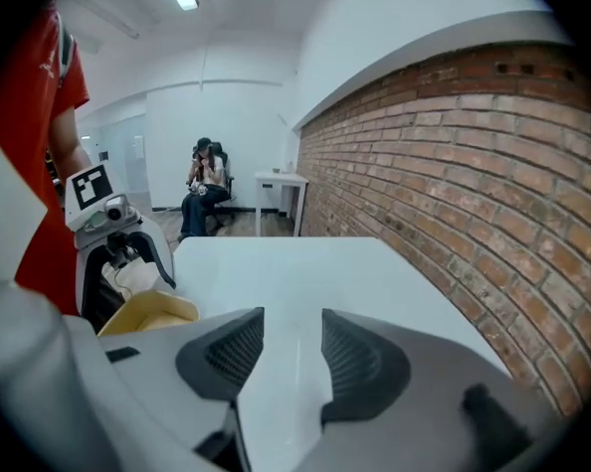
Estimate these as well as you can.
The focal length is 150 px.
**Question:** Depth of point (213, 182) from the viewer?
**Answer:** 1.76 m

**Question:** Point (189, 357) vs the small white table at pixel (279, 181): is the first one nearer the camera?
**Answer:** Yep

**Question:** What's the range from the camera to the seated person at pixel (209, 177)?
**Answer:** 1.72 m

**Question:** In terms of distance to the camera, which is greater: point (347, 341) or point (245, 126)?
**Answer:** Point (245, 126)

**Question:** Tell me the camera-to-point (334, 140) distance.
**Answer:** 1.06 m

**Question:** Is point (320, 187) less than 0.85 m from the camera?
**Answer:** Nope

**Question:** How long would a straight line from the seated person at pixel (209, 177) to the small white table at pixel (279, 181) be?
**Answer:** 0.94 m

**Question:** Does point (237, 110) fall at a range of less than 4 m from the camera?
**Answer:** Yep

